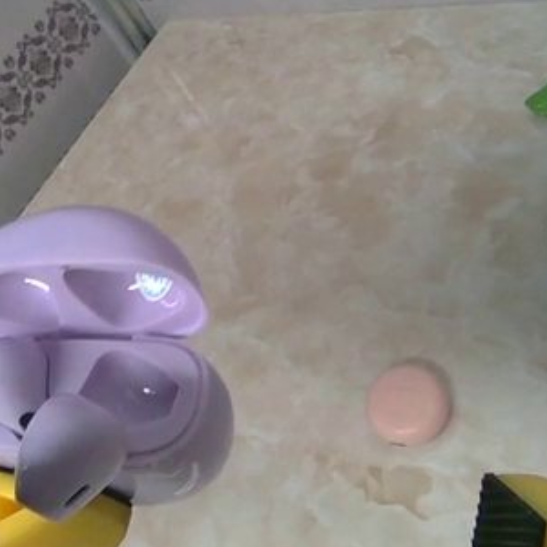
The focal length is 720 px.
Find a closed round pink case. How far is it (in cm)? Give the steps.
Position in the image: (407, 402)
Edges: (367, 419), (450, 391)
Size in pixels = √((450 - 367)² + (419 - 391)²) = 88 px
Physical size ≈ 5.1 cm
Distance from the camera = focal length × physical size / size in pixels = 720 × 5.1 / 88 = 41.7 cm
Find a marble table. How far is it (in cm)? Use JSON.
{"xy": [378, 196], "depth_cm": 55.8}
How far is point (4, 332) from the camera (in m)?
0.12
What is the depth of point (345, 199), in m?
0.57
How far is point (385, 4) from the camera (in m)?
0.70
